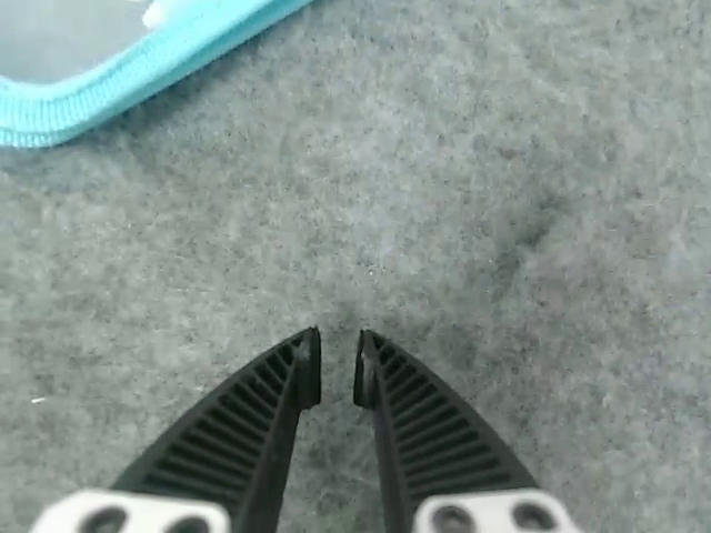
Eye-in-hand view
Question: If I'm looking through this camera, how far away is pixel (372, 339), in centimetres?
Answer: About 12.7 cm.

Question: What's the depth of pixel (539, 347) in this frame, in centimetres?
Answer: About 15.9 cm.

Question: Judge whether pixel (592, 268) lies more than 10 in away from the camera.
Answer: Nope.

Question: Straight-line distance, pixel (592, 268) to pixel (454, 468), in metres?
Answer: About 0.108 m.

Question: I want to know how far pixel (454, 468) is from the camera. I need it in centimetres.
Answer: About 8.5 cm.

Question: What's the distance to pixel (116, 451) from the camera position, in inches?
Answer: About 5.2 in.

